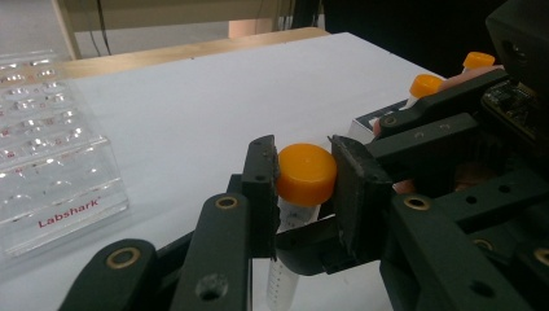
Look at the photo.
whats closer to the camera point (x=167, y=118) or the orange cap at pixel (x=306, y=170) The orange cap at pixel (x=306, y=170).
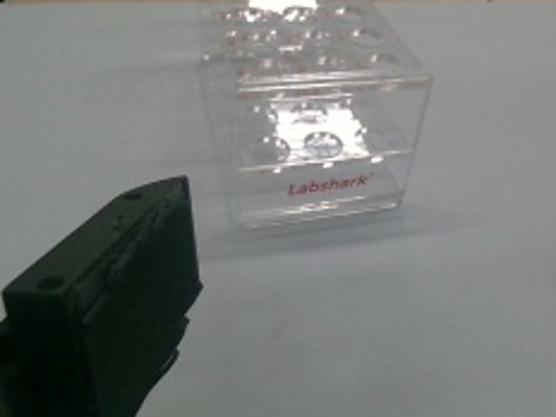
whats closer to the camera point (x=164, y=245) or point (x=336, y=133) Point (x=164, y=245).
